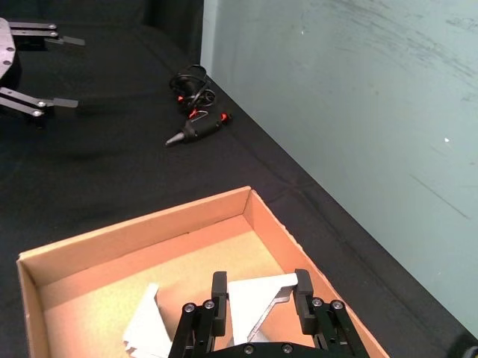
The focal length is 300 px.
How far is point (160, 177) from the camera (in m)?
0.343
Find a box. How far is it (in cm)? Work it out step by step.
Pixel: (85, 281)
Endpoints: (25, 315), (295, 242)
Span in pixels = √((295 − 25)² + (315 − 242)²) = 280 px
True span ≈ 20.6 cm
Distance = focal length × true span ÷ span in pixels = 300 × 20.6 ÷ 280 = 22.1 cm
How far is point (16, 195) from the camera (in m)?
0.281
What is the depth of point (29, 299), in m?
0.195
